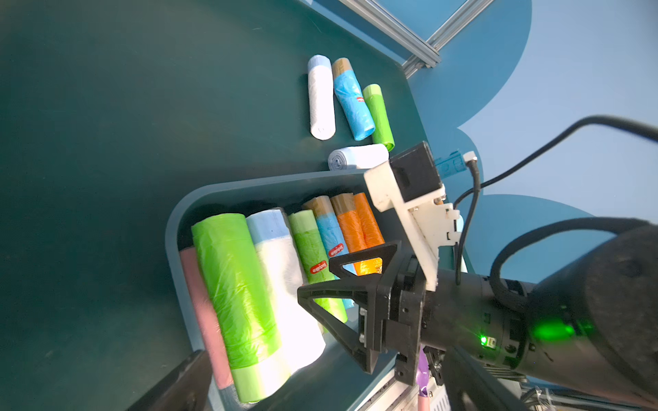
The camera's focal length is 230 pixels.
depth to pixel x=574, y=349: 127 mm
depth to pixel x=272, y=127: 363 mm
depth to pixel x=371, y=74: 608 mm
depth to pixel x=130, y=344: 204 mm
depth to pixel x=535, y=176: 594 mm
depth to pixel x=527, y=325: 157 mm
